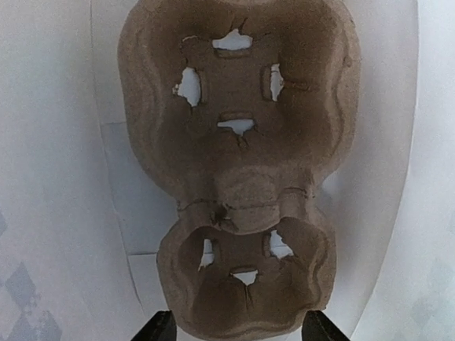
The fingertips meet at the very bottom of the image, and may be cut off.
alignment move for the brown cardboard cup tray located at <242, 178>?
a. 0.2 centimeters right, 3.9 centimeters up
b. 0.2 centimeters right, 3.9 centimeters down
a. 0.2 centimeters right, 3.9 centimeters up
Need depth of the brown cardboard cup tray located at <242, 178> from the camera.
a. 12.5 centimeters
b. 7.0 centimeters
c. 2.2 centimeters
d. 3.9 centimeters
a. 12.5 centimeters
